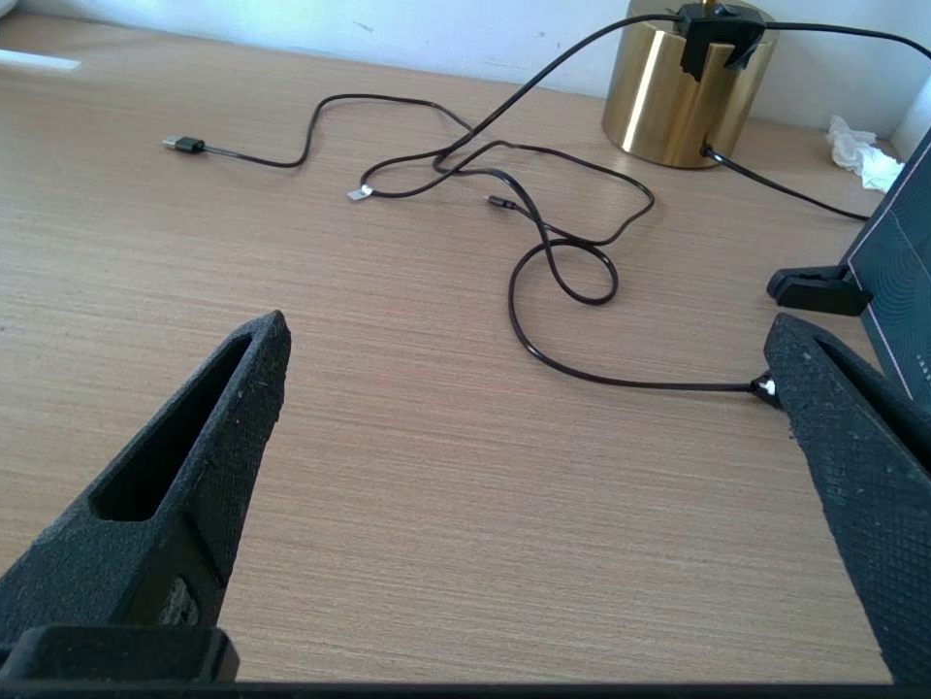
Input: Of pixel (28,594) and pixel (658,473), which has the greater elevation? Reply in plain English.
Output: Pixel (28,594) is higher.
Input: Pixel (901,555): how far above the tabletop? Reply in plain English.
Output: Its height is 0.204 metres.
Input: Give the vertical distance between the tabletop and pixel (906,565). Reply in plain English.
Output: Its height is 0.204 metres.
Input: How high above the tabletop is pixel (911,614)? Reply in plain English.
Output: Its height is 0.201 metres.
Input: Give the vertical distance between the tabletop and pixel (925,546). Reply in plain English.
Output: Its height is 0.209 metres.
